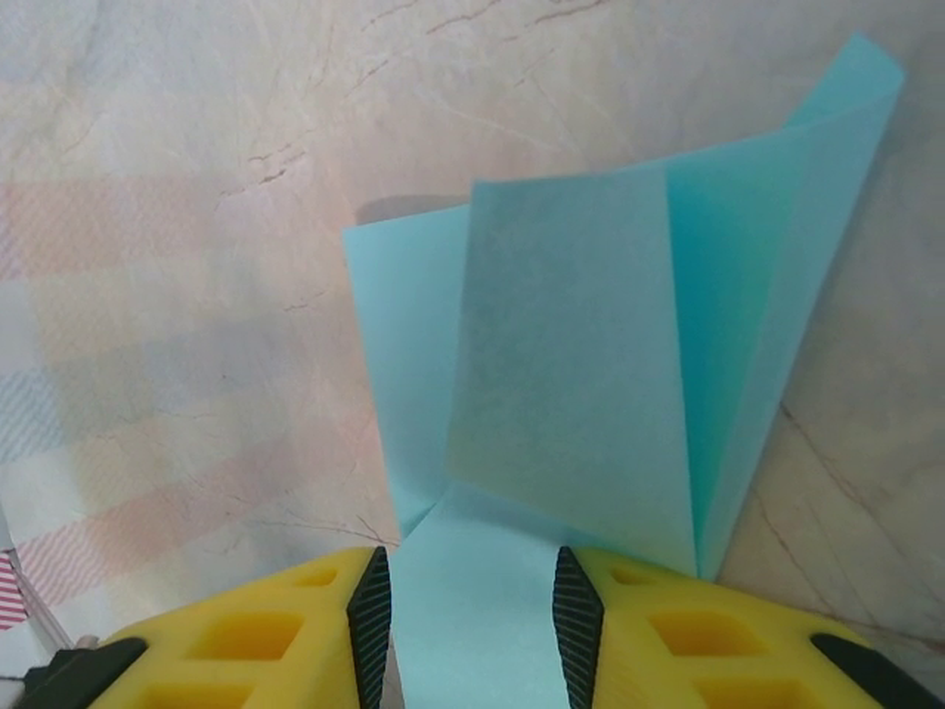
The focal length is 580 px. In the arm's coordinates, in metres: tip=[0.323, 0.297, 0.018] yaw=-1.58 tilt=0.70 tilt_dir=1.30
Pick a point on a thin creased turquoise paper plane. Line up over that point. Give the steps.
Thin creased turquoise paper plane: pixel (582, 340)
Where the gripper would land: (506, 550)
Error right in the picture ≈ 0.014 m
Error up in the picture ≈ 0.040 m
Picture right, in the arm's axes = (cos(yaw), sin(yaw)) = (cos(-1.58), sin(-1.58)) = (-0.009, -1.000)
Picture up, in the arm's axes = (-sin(yaw), cos(yaw)) = (1.000, -0.009)
Move = error right · picture right + error up · picture up = 0.014 · (-0.009, -1.000) + 0.040 · (1.000, -0.009) = (0.040, -0.014) m
Goal = tip + move = (0.323, 0.297) + (0.040, -0.014) = (0.363, 0.283) m
Distance to move = √(0.040² + (-0.014)²) = 0.042 m
Lined up to begin with (within 0.02 m)? 0.042 ≥ 0.02, so no
